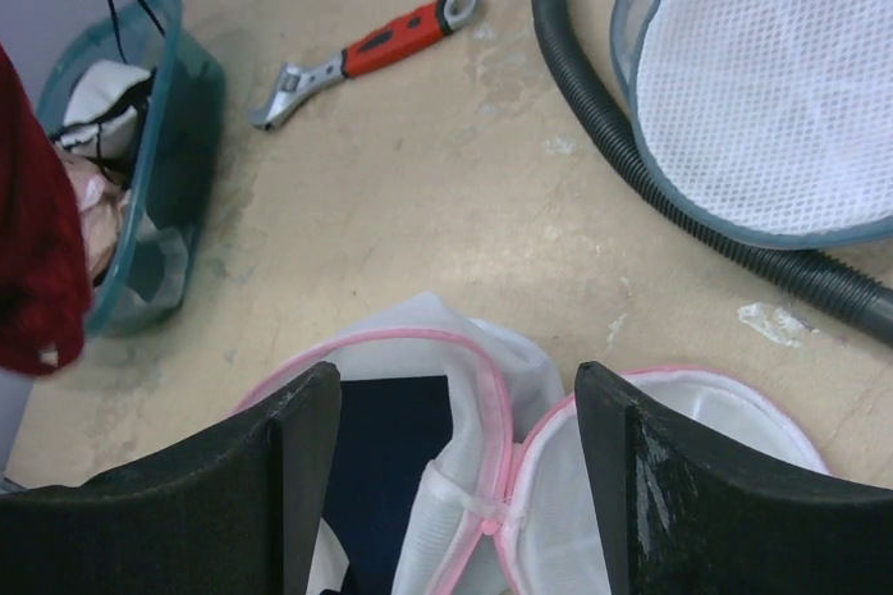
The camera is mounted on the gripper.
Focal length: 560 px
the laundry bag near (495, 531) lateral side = right
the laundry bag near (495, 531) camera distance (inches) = 10
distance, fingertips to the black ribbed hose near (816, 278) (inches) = 8
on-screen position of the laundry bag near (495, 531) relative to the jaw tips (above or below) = below
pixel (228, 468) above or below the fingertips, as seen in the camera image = below
